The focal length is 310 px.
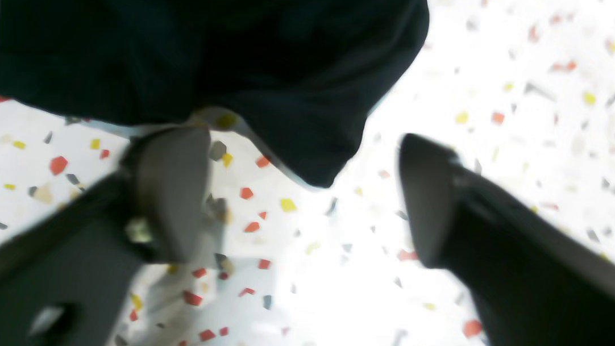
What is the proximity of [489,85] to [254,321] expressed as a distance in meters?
0.230

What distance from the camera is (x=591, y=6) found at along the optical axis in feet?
0.741

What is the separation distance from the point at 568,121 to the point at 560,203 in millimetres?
58

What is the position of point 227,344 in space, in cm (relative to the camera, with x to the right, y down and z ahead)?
(-5.4, 11.7, 20.7)

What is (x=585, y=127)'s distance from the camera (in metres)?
0.220

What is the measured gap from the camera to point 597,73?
0.223 meters

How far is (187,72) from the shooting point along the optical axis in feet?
0.648

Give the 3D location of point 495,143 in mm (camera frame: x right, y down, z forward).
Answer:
(130, -20, 219)

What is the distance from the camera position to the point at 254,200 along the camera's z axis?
0.704 ft

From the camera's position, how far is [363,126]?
0.218 m

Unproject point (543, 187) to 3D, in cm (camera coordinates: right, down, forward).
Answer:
(16.2, 1.0, 21.7)

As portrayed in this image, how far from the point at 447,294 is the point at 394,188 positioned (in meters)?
0.080

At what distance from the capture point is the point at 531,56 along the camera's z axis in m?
0.224

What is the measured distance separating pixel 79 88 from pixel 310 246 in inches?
7.40

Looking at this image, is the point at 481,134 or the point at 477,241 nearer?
the point at 477,241

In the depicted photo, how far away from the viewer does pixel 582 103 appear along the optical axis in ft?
0.727

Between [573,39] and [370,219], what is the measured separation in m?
0.192

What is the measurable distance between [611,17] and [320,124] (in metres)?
0.230

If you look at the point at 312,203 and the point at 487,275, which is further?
the point at 312,203

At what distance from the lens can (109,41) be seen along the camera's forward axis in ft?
0.648
